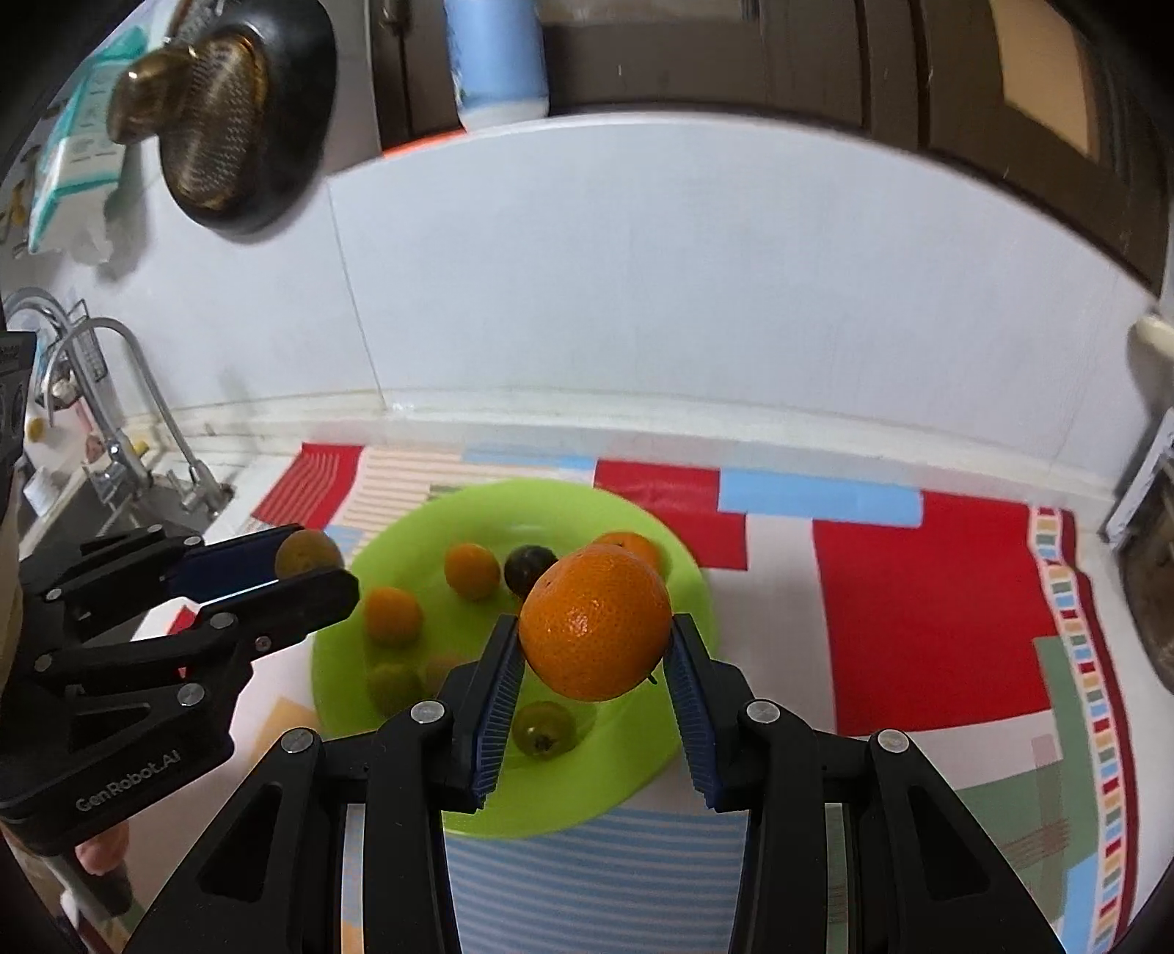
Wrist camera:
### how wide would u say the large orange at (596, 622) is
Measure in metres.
Somewhere near 0.038 metres.

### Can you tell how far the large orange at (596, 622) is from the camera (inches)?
About 3.8 inches from the camera.

